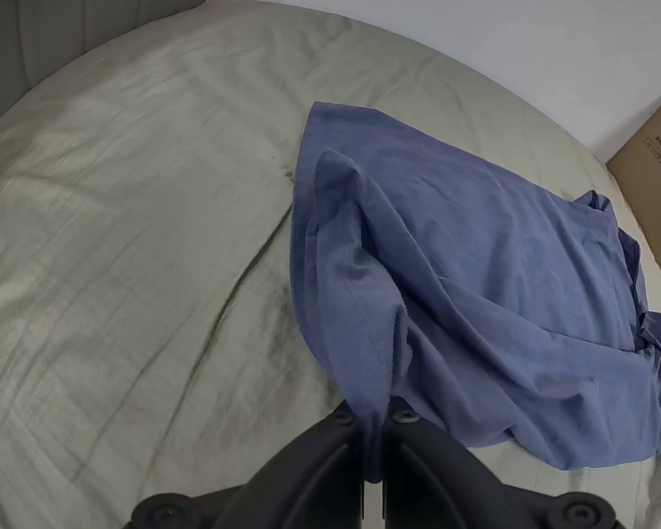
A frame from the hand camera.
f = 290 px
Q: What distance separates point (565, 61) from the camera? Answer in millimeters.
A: approx. 536 millimeters
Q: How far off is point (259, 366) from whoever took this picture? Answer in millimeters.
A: approx. 152 millimeters
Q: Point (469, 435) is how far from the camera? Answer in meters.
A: approx. 0.140 meters
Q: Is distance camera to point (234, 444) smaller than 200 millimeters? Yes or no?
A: yes
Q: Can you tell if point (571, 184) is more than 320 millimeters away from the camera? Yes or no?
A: yes
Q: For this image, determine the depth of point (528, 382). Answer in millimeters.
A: approx. 161 millimeters
